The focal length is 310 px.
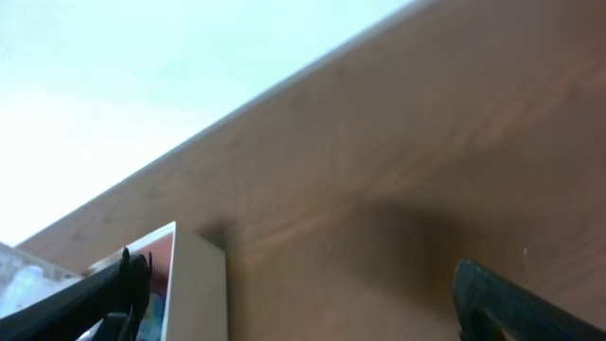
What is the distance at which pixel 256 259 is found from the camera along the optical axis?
1.231 ft

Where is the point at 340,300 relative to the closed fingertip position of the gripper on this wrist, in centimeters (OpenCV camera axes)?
(3.9, 9.2, 20.2)

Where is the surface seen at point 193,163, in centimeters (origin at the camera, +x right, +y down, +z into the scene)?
(-20.2, -1.1, 58.3)

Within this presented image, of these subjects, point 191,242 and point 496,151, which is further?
point 191,242

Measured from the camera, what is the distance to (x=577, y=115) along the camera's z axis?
0.296 m

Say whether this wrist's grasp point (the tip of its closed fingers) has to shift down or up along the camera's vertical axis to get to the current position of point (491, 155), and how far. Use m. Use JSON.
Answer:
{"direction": "up", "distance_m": 0.049}

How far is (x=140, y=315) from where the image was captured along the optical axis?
0.092 metres

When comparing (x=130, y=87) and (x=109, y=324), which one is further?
(x=130, y=87)

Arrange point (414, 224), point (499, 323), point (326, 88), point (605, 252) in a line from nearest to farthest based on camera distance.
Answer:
point (499, 323) < point (605, 252) < point (414, 224) < point (326, 88)

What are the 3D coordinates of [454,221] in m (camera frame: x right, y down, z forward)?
(0.146, 0.049, 0.291)

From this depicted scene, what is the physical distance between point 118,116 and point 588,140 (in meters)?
0.680

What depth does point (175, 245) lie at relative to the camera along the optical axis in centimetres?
31.9

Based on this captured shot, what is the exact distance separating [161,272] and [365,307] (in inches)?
10.33

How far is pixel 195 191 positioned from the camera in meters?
0.523

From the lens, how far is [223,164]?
0.533 meters

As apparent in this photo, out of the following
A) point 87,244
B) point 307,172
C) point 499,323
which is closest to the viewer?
point 499,323

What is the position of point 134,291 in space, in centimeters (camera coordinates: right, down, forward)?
(-4.8, 3.6, 8.9)

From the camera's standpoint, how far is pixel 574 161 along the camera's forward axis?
27.3 centimetres

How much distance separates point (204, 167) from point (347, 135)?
0.273 metres

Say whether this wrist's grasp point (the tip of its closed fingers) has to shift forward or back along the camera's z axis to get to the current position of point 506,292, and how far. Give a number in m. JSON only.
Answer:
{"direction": "back", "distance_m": 0.024}

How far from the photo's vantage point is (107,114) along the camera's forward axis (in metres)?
0.568

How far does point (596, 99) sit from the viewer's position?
29.7 cm

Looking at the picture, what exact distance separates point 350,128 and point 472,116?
0.153 metres

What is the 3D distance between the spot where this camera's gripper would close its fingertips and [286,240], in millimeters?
281

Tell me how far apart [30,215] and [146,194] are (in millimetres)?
338

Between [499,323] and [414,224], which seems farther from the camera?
[414,224]

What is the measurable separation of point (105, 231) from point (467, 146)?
2.043ft
